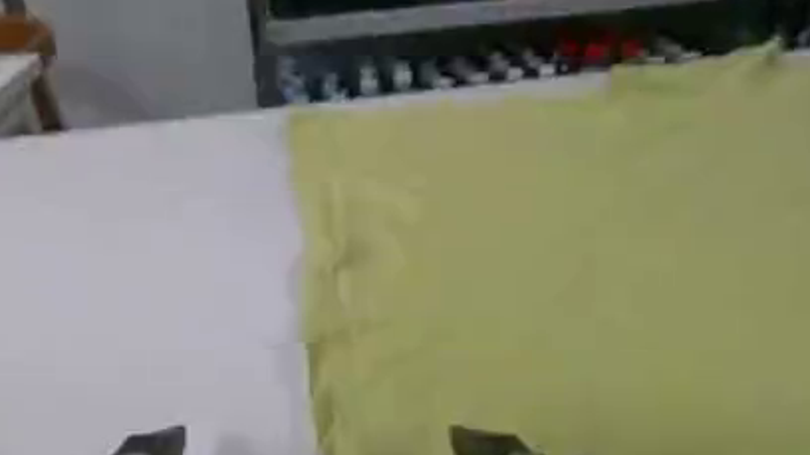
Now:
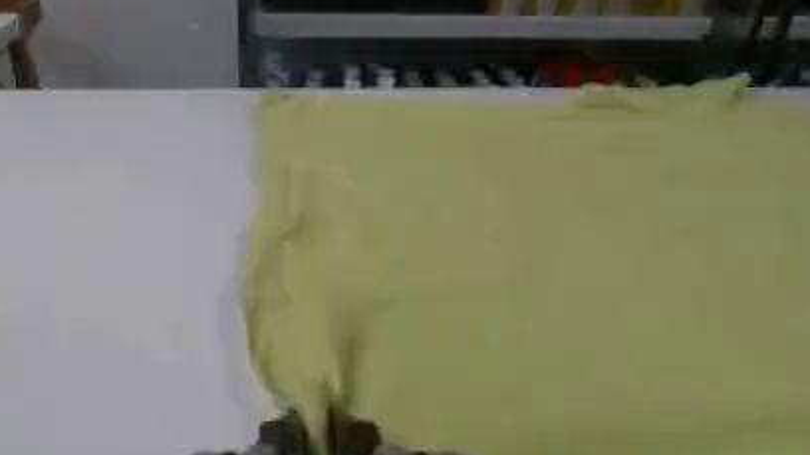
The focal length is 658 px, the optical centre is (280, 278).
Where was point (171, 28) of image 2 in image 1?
[184, 47]
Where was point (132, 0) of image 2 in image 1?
[143, 23]
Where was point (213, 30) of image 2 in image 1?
[225, 45]
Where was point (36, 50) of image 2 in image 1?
[55, 82]
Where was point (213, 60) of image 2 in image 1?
[229, 74]
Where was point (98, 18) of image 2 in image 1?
[111, 43]
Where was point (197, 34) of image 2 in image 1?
[209, 51]
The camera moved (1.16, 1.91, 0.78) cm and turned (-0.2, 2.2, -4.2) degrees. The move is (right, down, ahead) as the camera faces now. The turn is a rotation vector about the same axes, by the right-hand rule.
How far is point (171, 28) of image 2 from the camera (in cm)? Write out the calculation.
In image 1: (184, 47)
Lens distortion: small
Corrected for the turn = (184, 47) rotated by (0.2, -2.2, 4.2) degrees = (175, 36)
Parallax in y = 36 − 28 = 8 px, too small to triangulate
Depth ≈ 179.8 cm
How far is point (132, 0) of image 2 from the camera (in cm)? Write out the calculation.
In image 1: (143, 23)
Lens distortion: small
Corrected for the turn = (143, 23) rotated by (0.2, -2.2, 4.2) degrees = (136, 8)
Parallax in y = 8 − 0 = 8 px, too small to triangulate
Depth ≈ 175.7 cm
